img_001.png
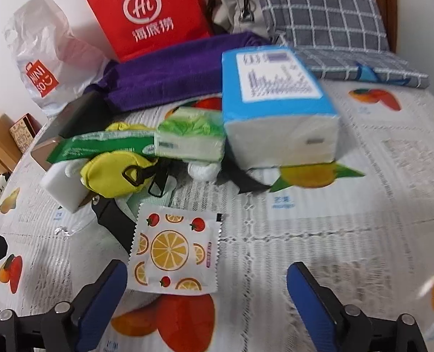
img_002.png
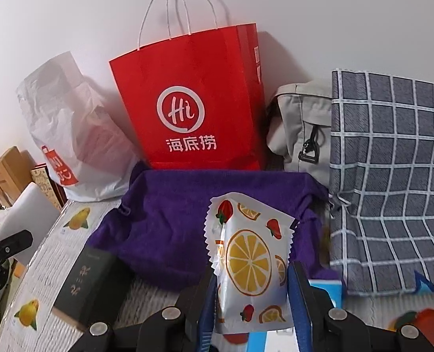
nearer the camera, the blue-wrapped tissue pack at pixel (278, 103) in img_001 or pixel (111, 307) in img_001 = Pixel (111, 307) in img_001.
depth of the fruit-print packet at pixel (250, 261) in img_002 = 10.1 cm.
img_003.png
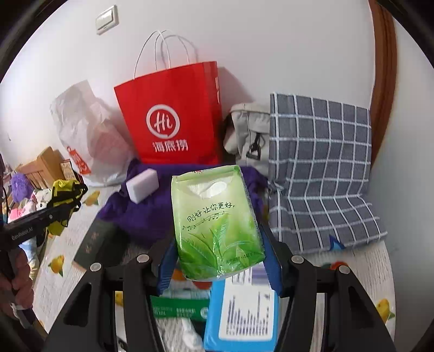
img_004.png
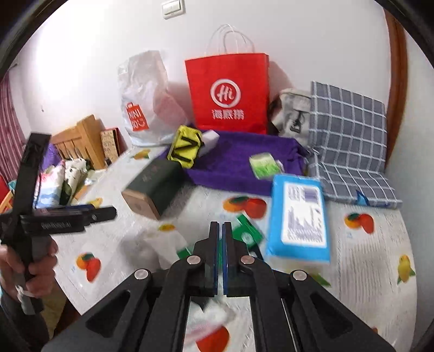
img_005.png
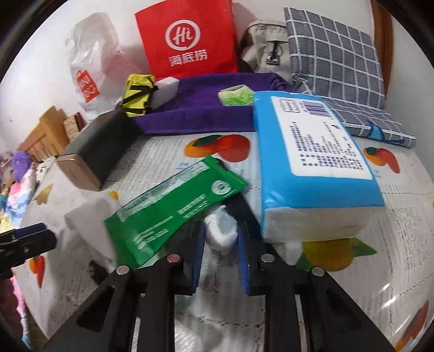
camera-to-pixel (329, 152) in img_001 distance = 17.1 cm.
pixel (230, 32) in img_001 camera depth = 42.7 cm.
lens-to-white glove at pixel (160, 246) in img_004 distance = 22.0 cm.
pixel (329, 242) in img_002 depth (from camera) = 31.0 cm.
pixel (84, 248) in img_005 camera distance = 11.1 cm.
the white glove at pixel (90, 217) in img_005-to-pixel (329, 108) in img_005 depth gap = 2.7 cm.
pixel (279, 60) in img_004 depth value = 39.9 cm.
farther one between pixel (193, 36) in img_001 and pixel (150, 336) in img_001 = Pixel (193, 36) in img_001.
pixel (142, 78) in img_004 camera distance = 37.0 cm.
